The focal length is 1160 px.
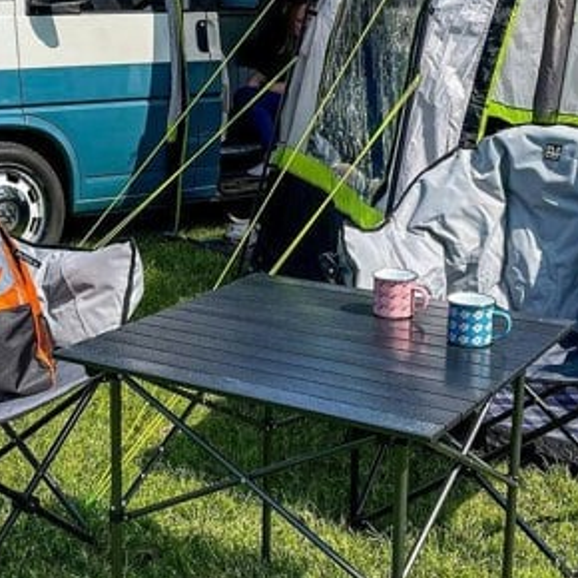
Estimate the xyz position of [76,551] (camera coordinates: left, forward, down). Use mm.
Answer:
(629, 3462, 773)

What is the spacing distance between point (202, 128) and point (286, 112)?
4.64 feet

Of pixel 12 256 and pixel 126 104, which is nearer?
pixel 12 256

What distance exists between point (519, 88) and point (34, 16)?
2872 mm

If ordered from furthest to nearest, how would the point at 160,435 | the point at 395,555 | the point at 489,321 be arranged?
the point at 160,435, the point at 489,321, the point at 395,555

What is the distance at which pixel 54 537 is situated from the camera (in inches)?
139

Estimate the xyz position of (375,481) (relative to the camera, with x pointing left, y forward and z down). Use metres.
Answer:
(-0.26, 3.69, 0.59)

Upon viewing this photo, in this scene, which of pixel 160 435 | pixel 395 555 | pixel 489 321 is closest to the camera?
pixel 395 555

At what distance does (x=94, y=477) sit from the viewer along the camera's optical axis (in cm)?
391

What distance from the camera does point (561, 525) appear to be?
12.1ft

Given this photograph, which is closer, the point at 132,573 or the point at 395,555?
the point at 395,555

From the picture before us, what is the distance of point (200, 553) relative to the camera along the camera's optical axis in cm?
348

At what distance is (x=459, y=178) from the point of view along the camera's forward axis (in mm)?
4187

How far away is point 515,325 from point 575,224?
1.16 metres

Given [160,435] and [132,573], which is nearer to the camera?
[132,573]

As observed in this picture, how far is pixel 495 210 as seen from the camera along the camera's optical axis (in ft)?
13.8

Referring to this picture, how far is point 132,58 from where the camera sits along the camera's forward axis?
6.33 m

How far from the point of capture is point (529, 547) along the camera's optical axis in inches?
140

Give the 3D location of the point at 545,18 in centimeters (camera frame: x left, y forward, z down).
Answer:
(-148, 681, -157)

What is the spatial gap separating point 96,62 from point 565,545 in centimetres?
376

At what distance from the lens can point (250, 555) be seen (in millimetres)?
3486

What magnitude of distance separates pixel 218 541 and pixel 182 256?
3.08 m

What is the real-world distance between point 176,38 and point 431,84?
94.2 inches
